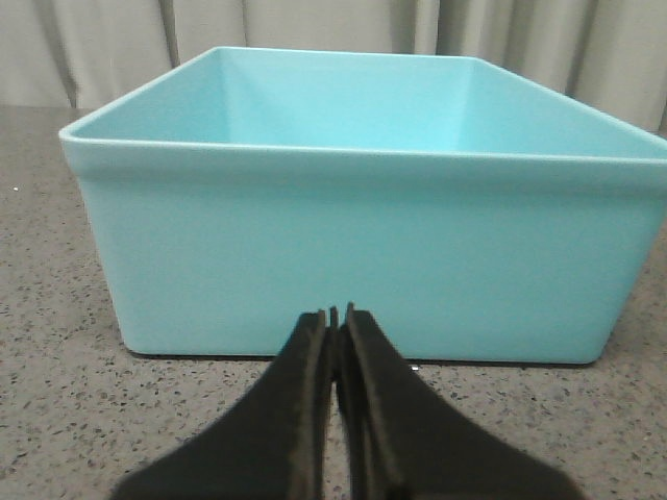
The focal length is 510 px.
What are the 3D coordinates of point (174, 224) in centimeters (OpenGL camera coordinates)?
(-6.2, 0.1, -19.8)

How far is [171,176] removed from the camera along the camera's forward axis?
0.614ft

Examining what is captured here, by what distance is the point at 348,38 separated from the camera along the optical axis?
626mm

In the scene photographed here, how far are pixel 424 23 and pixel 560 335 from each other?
1.643ft

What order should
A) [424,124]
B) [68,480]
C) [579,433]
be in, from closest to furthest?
[68,480]
[579,433]
[424,124]

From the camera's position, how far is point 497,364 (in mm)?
237

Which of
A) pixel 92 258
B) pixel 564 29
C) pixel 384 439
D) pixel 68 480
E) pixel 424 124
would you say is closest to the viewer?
pixel 384 439

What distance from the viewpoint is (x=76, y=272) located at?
11.65 inches

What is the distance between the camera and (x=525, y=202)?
0.192 metres

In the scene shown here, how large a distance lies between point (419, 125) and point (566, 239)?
12.01 inches

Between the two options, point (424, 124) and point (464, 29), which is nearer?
point (424, 124)

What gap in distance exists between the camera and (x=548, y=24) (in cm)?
63.5

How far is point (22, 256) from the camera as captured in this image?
31.0 centimetres

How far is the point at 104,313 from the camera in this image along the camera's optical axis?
26.1cm

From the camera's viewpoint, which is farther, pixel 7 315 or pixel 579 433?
pixel 7 315

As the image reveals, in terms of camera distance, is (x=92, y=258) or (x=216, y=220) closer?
(x=216, y=220)

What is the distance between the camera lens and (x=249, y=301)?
216 millimetres

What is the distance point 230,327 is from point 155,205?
64 mm

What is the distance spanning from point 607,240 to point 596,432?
76 mm

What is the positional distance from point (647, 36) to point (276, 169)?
0.636 meters

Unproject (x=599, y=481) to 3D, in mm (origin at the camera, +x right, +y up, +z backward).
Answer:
(94, -90, -182)

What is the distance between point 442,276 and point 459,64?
31.2 centimetres

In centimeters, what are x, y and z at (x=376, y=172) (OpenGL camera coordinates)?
(1.5, 2.0, -18.6)
